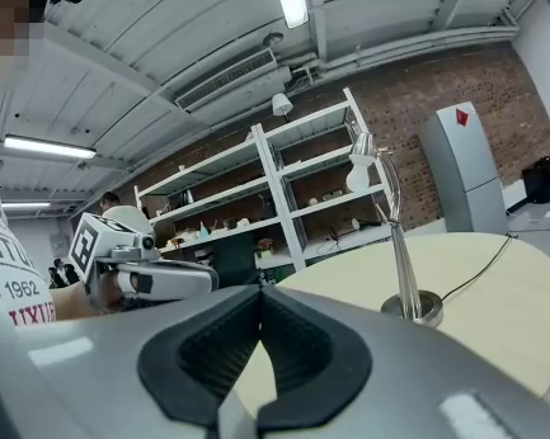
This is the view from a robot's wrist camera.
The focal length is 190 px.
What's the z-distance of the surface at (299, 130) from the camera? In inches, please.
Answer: 73.2 in.
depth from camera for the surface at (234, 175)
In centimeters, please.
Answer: 254.9 cm.
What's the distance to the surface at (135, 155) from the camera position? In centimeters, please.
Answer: 293.4 cm.
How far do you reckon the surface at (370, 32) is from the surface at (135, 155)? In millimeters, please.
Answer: 4240 mm.
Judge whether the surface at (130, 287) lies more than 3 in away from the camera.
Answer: Yes.
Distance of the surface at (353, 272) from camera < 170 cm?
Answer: Yes.
